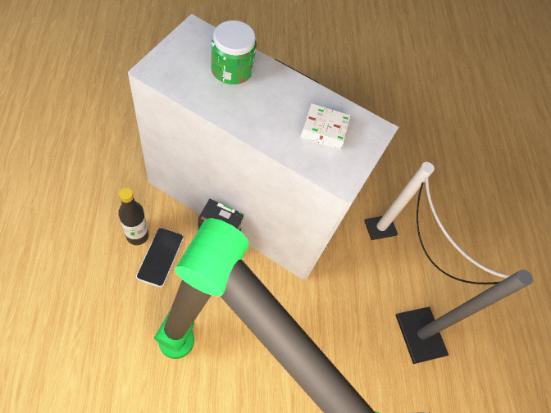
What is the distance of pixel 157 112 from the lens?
40.39 inches

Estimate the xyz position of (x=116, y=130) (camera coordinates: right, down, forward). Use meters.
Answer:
(-0.478, -0.228, 1.420)

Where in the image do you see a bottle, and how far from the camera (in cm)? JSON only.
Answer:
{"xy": [132, 218], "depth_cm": 113.2}

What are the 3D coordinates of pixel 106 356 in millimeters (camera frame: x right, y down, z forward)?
(-403, 358, 1121)

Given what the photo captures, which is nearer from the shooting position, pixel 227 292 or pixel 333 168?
pixel 227 292

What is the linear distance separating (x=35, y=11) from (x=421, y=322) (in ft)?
5.165

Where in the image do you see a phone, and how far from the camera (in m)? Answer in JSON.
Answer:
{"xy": [160, 257], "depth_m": 1.246}

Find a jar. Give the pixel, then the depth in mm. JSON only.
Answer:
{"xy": [233, 52], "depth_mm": 912}

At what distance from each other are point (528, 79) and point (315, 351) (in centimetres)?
159.5

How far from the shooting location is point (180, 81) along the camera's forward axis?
38.54 inches

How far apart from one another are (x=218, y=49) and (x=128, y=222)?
18.62 inches

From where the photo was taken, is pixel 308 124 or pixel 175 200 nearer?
pixel 308 124

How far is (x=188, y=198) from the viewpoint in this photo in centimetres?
128.5

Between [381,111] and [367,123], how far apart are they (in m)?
0.639

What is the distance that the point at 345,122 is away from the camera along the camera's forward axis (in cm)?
95.3

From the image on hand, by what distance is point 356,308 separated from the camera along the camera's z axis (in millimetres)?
1266

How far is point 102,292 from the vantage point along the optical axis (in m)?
1.190

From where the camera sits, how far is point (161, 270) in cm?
123.0

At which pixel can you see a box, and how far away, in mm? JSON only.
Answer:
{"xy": [325, 126], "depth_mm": 941}

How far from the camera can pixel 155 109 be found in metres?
1.019

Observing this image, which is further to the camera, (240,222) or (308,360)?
(240,222)
